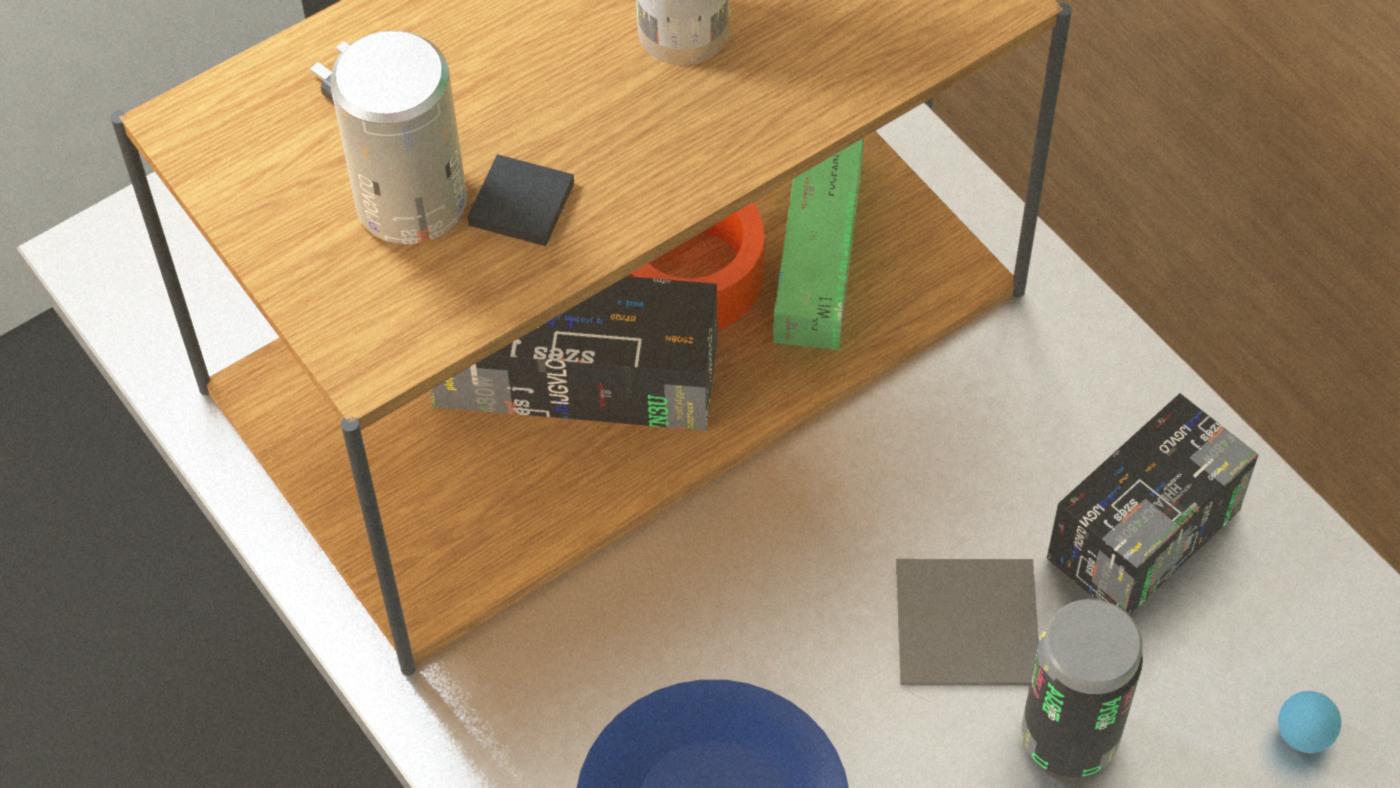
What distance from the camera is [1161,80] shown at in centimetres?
225.3

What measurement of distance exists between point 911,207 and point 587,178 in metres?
0.417

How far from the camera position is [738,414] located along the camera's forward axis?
1803 millimetres

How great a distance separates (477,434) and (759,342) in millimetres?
211

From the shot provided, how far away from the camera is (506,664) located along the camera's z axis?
5.627 ft

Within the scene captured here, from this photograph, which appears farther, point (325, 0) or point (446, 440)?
point (325, 0)

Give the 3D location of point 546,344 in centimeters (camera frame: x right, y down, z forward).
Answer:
(-10.4, -3.3, 174.8)

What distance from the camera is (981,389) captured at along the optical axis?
1827 millimetres

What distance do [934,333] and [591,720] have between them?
379 millimetres

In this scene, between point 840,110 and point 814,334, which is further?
point 814,334

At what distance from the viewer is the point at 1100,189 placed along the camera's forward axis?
96.20 inches

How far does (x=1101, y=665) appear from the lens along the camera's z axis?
156.0cm

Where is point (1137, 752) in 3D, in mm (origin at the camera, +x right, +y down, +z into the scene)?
(284, 232, 1676)

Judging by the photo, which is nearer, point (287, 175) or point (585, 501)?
point (287, 175)

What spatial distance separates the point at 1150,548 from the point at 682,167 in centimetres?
40.1

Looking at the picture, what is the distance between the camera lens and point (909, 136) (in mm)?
1949

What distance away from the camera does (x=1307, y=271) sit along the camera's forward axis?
7.275 feet
